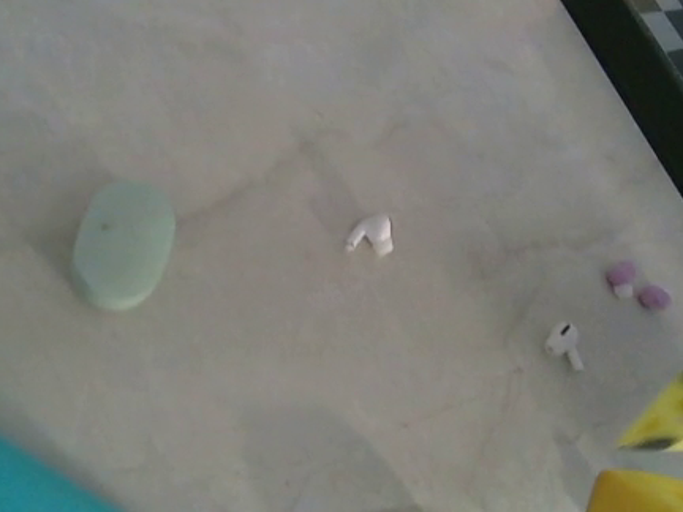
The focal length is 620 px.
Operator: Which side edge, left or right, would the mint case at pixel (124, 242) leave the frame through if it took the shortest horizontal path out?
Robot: Left
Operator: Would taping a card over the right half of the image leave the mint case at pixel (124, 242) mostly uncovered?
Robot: Yes
